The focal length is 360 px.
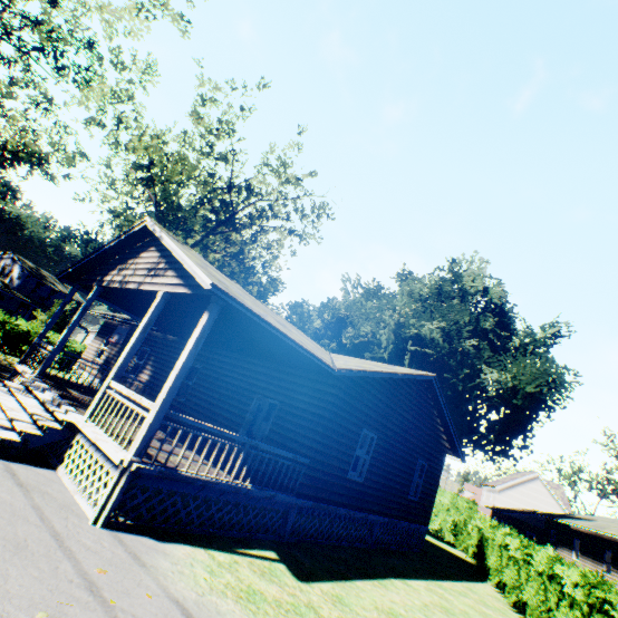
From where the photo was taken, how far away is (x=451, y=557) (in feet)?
60.4

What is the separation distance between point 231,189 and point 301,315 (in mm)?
18356

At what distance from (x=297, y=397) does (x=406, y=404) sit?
5.07 metres

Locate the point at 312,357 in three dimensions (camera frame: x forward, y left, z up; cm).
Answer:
(914, -12, -123)

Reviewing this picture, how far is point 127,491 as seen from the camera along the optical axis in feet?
28.2

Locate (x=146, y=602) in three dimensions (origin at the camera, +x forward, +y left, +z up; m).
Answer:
(4.83, 2.09, -3.80)

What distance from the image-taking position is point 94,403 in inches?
334

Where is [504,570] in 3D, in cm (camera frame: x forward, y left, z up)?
(1410, -778, -1035)

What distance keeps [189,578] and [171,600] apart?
82 centimetres

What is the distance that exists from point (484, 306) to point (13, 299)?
63456 millimetres

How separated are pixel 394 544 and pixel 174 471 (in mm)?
12440

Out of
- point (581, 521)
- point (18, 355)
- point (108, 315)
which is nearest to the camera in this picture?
point (108, 315)

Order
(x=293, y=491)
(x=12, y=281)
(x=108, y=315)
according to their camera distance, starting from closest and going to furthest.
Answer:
(x=293, y=491)
(x=108, y=315)
(x=12, y=281)

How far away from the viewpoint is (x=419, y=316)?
38.9 metres

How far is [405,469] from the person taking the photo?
1446cm

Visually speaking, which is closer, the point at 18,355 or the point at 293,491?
the point at 293,491

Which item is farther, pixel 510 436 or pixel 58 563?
pixel 510 436

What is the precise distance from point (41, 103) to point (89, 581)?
26654 mm

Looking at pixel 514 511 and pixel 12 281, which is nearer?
pixel 514 511

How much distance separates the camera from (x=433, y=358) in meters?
32.7

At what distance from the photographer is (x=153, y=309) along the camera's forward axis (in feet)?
30.1

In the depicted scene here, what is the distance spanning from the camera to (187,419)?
7393 mm

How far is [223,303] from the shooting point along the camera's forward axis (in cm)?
769
